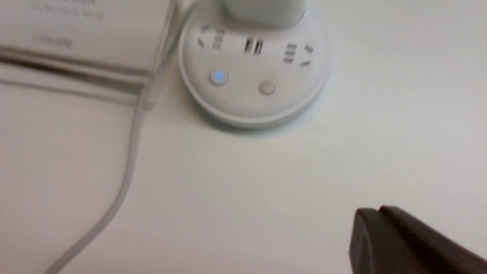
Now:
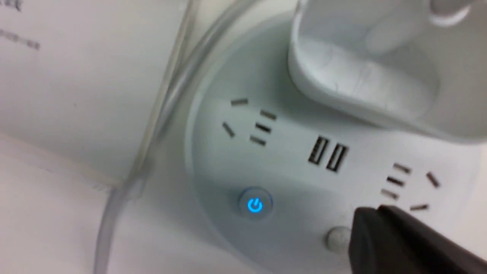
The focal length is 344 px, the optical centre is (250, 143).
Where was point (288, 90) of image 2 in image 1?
[229, 18]
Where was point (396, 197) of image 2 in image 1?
[291, 60]
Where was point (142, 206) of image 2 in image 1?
[156, 112]
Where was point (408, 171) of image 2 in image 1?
[295, 46]
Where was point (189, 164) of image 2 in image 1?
[181, 65]
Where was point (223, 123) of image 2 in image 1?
[198, 39]
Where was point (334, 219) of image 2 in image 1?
[262, 77]
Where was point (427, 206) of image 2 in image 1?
[309, 62]
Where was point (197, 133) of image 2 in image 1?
[184, 47]
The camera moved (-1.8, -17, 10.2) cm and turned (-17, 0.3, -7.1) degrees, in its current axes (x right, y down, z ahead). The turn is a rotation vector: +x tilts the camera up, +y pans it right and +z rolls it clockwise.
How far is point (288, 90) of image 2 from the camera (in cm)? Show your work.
Same point in image 1: (229, 18)
Lens distortion: small
Corrected for the turn = (229, 18) rotated by (17, -0.3, 7.1) degrees = (249, -118)
Shift in y = -118 - 90 = -208 px
Pixels from centre = -118 - 143 = -261 px
Depth = (focal length * move down - pixels from centre * move ahead) / shift = (344 * (-17) - (-261) * 10.2) / (-208) = (-5848 - (-2662.2)) / (-208) = -3185.8 / (-208) = 15.3 cm
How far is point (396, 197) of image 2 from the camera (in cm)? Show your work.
Same point in image 1: (291, 60)
Lens distortion: small
Corrected for the turn = (291, 60) rotated by (17, -0.3, 7.1) degrees = (312, -53)
Shift in y = -53 - 197 = -250 px
Pixels from centre = -53 - 143 = -196 px
Depth = (focal length * move down - pixels from centre * move ahead) / shift = (344 * (-17) - (-196) * 10.2) / (-250) = (-5848 - (-1999.2)) / (-250) = -3848.8 / (-250) = 15.4 cm
